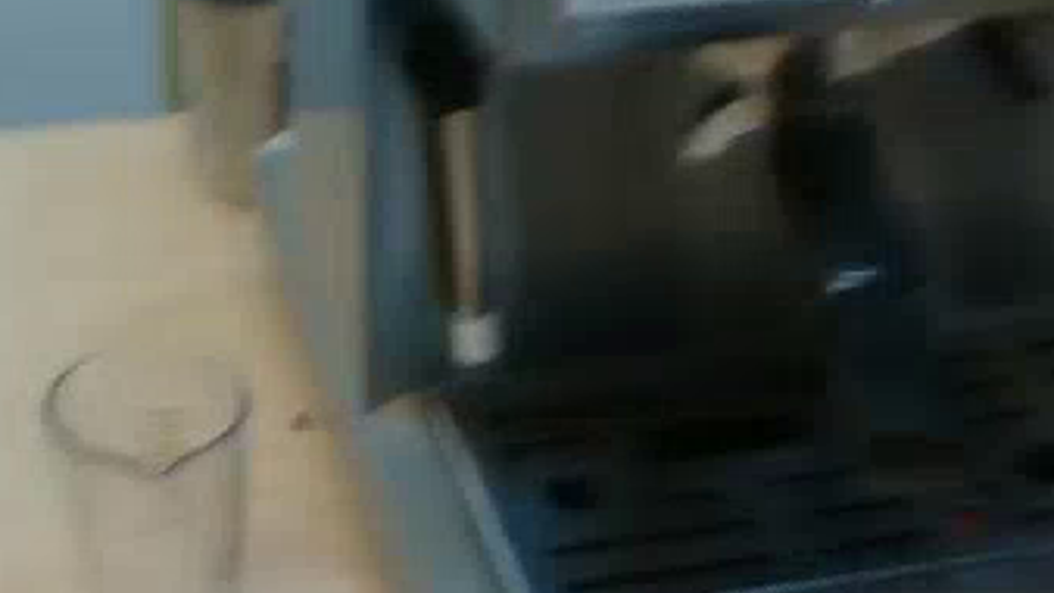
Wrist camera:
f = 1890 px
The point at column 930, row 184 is 0.113 m above the tabletop.
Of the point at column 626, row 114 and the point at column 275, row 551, the point at column 626, row 114 is higher.
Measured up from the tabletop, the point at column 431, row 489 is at 0.051 m.
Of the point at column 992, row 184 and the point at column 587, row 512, the point at column 587, row 512 is lower.
